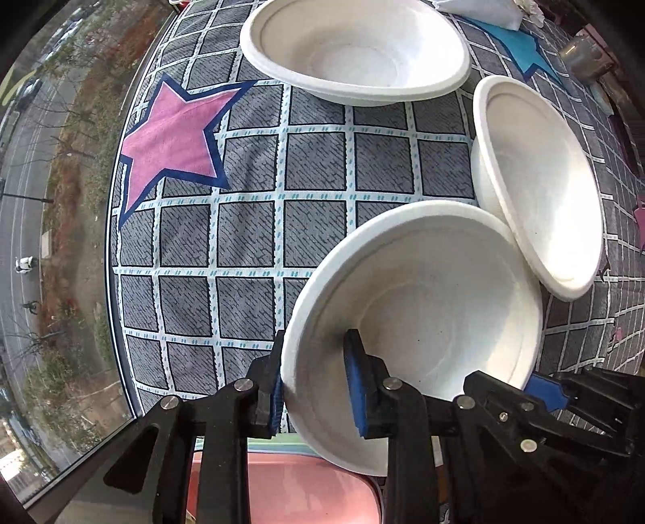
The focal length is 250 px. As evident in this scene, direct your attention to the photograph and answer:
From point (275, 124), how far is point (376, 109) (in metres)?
0.074

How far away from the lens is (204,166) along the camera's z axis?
0.507ft

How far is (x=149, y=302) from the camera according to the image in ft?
0.534

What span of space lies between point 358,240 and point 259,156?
4.33 inches

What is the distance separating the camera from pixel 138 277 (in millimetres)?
161

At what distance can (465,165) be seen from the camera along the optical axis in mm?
151

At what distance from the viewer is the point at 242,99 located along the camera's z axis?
15.1 centimetres

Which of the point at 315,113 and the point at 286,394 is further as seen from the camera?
the point at 315,113

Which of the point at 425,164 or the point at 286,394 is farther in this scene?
the point at 425,164

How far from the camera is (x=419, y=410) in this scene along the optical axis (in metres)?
0.061

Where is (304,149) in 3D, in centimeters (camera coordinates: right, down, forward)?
(-1.0, -8.4, 15.4)

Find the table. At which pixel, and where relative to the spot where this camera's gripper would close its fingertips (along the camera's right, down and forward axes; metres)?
(241,241), offset (-0.051, -0.055, 0.029)

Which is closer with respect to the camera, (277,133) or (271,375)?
(271,375)

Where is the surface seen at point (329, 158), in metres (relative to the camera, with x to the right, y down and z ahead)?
(0.008, -0.077, 0.154)

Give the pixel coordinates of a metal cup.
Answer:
(584, 60)

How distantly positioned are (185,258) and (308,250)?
0.291 feet

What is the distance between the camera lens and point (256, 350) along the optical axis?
0.538 feet

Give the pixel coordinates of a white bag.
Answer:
(476, 8)

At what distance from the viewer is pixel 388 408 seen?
0.222 feet

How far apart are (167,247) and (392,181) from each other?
0.168 m
